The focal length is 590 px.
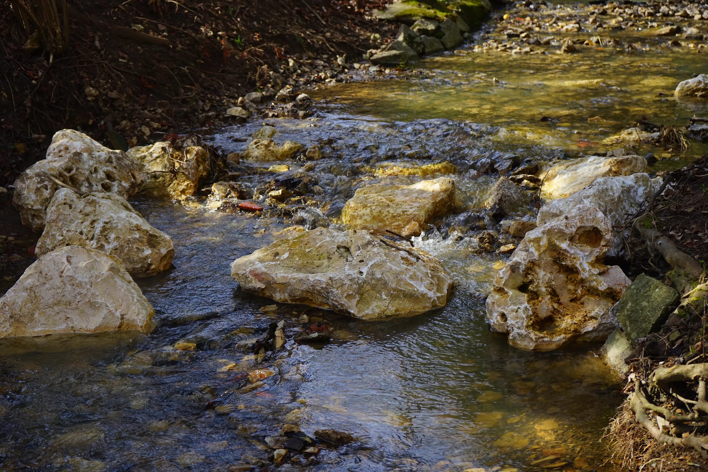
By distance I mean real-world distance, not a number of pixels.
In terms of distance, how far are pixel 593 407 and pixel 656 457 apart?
55 centimetres

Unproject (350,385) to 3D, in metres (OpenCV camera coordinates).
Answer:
(-0.02, 0.90, 3.59)

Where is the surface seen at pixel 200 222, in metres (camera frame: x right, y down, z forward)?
(-1.61, -0.14, 6.23)

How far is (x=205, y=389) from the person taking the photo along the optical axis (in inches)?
138

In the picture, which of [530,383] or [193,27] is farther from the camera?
[193,27]

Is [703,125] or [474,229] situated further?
[703,125]

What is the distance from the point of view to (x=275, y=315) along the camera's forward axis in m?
4.41

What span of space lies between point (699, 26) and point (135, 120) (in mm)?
13538

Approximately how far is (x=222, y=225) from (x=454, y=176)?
2724 mm

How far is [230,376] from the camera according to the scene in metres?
3.63

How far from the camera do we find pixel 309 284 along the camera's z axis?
14.6ft

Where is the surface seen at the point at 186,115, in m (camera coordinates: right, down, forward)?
(-2.58, -1.86, 9.16)

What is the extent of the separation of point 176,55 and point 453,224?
6531 mm

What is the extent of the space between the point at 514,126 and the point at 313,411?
6.00 meters

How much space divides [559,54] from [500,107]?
4.56 meters

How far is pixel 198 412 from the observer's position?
10.8 feet

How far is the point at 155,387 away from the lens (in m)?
3.51

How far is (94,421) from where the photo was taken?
3.19m

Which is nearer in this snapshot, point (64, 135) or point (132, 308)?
point (132, 308)

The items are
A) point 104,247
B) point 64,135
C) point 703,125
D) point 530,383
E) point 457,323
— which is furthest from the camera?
point 703,125

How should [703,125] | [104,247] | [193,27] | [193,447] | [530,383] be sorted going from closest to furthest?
[193,447] < [530,383] < [104,247] < [703,125] < [193,27]

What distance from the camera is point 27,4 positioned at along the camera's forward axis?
789 centimetres

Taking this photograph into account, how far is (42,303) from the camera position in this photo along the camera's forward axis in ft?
13.4
